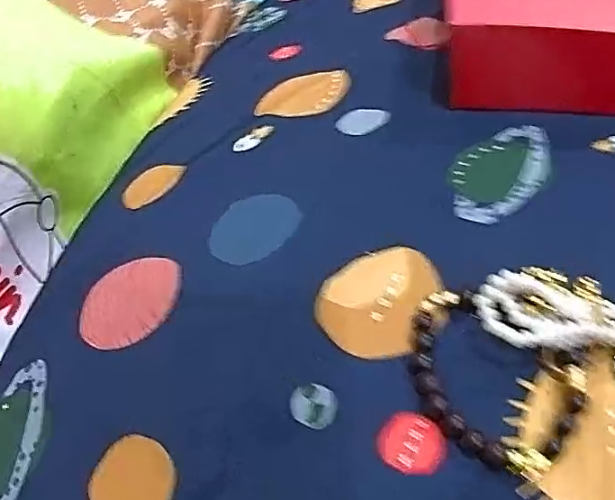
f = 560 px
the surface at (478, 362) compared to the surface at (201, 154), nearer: the surface at (478, 362)
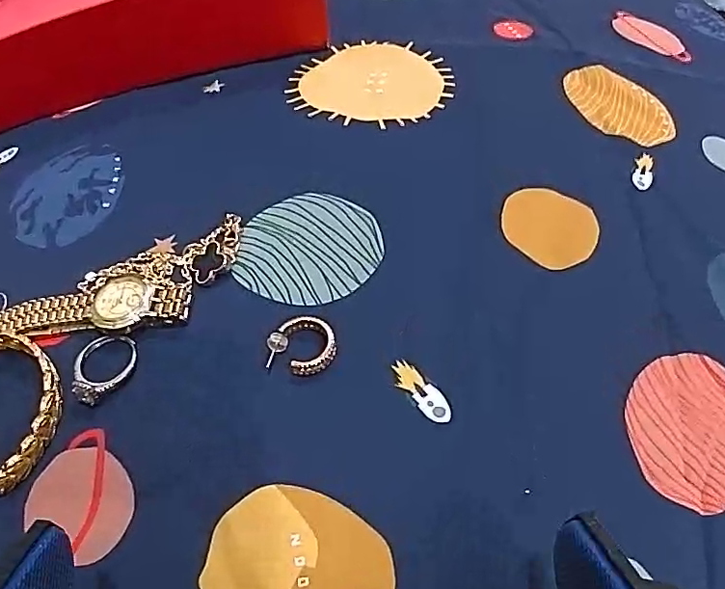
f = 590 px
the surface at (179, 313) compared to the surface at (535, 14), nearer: the surface at (179, 313)
